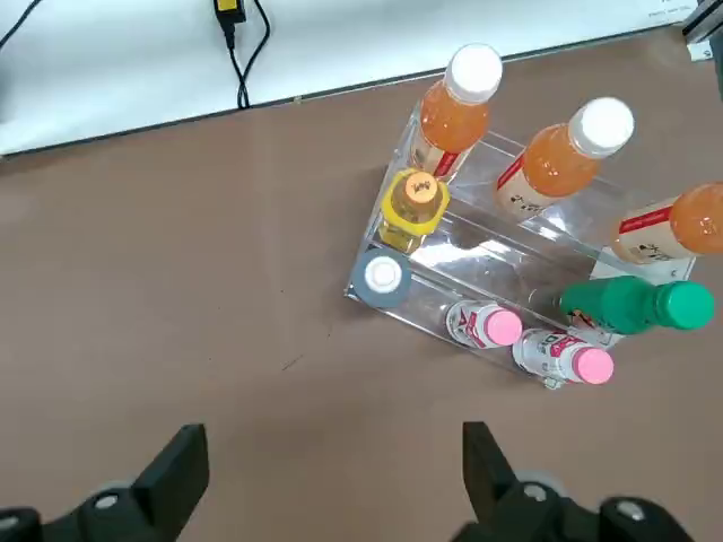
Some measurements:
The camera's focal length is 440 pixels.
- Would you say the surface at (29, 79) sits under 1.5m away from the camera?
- Yep.
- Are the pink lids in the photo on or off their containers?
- The pink lids are on their containers.
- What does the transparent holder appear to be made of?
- Clear plastic or acrylic
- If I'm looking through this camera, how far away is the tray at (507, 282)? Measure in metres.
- 0.660m.
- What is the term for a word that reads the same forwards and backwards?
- Such a word is called a palindrome.
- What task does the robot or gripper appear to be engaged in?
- It appears to be arranging or handling bottles in a rack, although no bottle is being gripped at this moment.
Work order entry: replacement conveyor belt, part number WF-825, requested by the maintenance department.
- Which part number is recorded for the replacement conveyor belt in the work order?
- The recorded part number is WF-825.
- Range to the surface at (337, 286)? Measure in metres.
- 0.689m.
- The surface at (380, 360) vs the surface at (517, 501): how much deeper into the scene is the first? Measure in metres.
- 0.586m.
